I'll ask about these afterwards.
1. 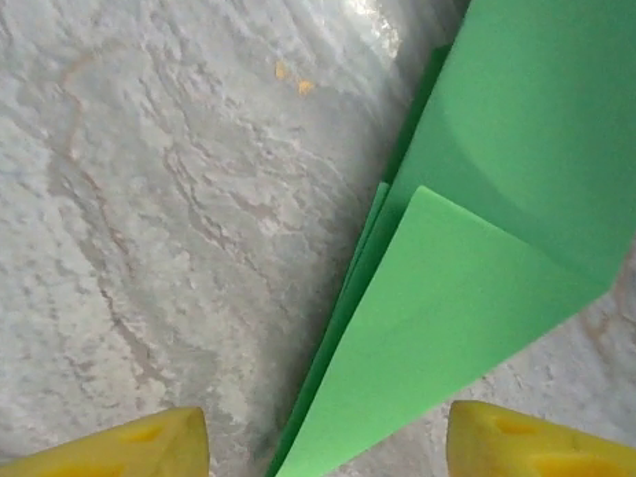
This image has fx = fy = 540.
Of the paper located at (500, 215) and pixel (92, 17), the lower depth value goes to pixel (92, 17).
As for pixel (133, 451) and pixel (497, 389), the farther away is pixel (497, 389).
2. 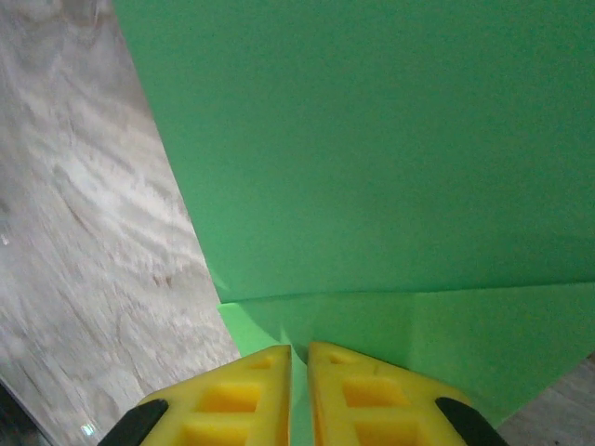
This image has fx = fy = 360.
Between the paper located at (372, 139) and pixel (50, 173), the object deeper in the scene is pixel (50, 173).
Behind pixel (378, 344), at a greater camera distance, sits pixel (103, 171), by 2.2 inches.
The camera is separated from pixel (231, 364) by 3.1 inches.
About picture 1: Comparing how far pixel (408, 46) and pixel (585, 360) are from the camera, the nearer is pixel (408, 46).
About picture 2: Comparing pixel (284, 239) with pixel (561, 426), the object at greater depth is pixel (284, 239).
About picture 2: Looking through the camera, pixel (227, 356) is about 4.6 inches away.
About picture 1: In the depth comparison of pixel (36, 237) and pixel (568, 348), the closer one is pixel (36, 237).
